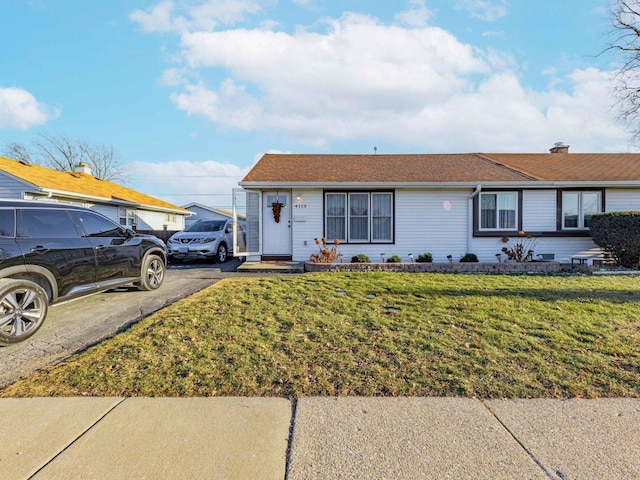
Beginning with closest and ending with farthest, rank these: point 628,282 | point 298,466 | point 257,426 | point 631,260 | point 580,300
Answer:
point 298,466 → point 257,426 → point 580,300 → point 628,282 → point 631,260

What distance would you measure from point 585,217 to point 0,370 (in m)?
14.0

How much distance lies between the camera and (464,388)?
314 cm

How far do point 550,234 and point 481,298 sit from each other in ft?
21.7

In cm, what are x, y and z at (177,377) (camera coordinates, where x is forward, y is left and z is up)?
(335, 133, -128)

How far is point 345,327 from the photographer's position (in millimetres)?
4742

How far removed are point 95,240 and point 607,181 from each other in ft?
44.0

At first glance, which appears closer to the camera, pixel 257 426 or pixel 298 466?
pixel 298 466

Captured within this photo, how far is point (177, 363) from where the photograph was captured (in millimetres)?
3633

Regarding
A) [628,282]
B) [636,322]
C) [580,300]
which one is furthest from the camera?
[628,282]

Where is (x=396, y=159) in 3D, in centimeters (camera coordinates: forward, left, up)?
(1384, -295, 310)

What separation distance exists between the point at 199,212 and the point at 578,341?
36.5 metres

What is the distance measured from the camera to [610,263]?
10.7 meters

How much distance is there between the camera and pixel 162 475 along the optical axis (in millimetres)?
2127

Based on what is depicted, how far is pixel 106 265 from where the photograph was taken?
6.08 metres

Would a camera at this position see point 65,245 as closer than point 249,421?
No

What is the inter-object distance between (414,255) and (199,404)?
9.38 meters

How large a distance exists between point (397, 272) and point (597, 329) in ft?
18.0

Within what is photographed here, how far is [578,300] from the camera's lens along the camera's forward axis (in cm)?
618

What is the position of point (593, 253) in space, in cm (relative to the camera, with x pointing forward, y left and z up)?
(1124, -856, -42)

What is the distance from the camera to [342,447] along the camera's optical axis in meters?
2.38

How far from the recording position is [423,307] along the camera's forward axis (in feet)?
18.7
